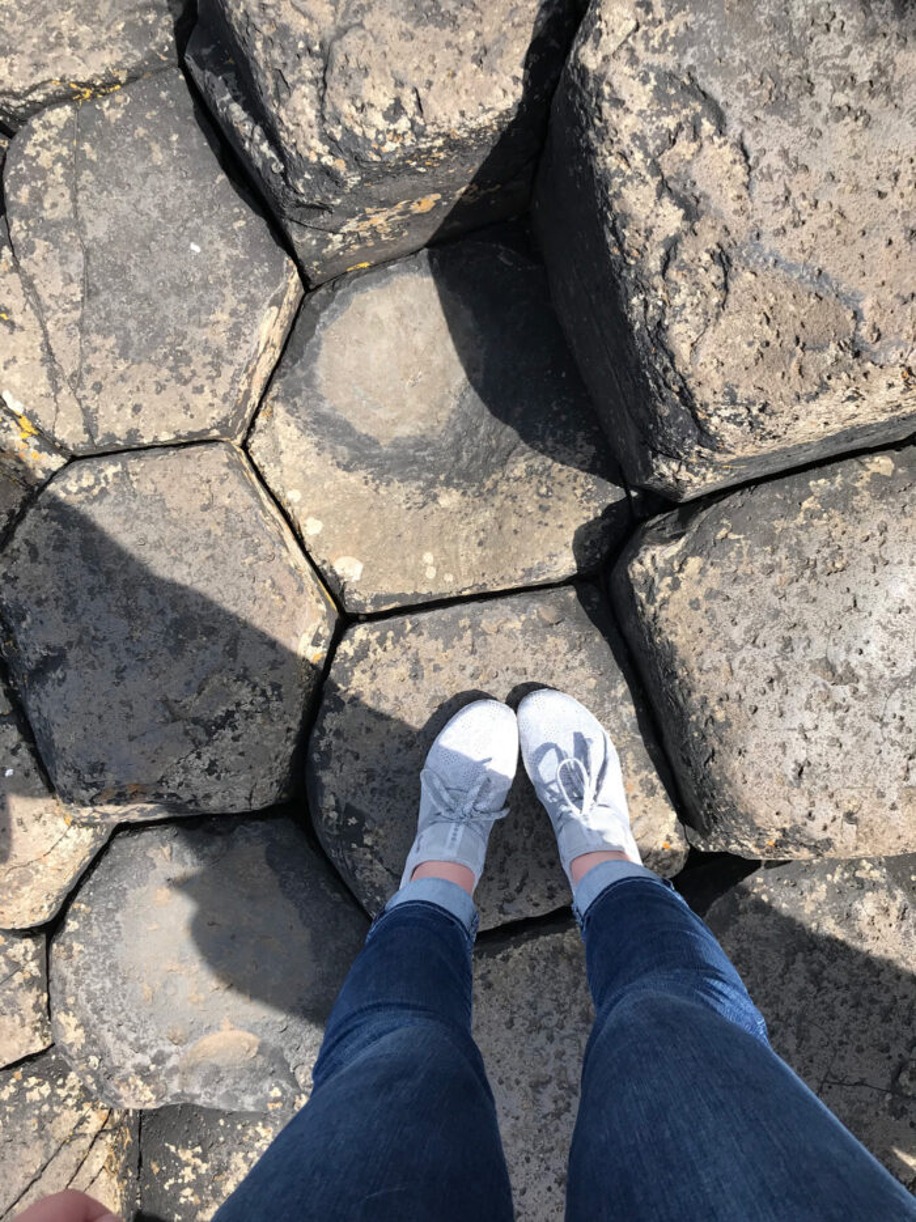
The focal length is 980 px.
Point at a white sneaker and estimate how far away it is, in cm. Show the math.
Position in the image: (576, 776)
Edges: (542, 690), (605, 849)
Span in pixels = sqrt((605 - 542)**2 + (849 - 690)**2) = 171 px
Actual span ~ 18.5 cm
Depth = focal length * actual span / span in pixels = 980 * 18.5 / 171 = 106.0 cm
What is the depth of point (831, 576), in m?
0.964
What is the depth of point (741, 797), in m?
0.998
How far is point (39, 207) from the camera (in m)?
1.042
